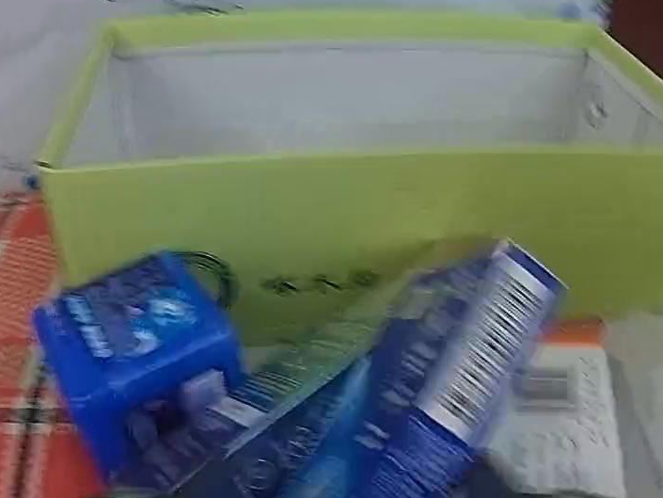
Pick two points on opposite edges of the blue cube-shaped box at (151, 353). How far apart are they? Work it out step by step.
True size: about 5.9 cm
Edge pixels: (61, 399), (228, 315)
Apparent size = sqrt((228 - 61)^2 + (399 - 315)^2) = 187 px
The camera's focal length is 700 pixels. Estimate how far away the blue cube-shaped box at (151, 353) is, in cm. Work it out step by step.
Depth = focal length * true size / apparent size = 700 * 5.9 / 187 = 22.1 cm
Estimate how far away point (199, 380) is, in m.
0.21
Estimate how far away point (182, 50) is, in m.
0.35
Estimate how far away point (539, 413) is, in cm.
20.5
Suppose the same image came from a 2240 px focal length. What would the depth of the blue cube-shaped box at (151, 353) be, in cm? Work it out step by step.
Depth = focal length * true size / apparent size = 2240 * 5.9 / 187 = 70.7 cm
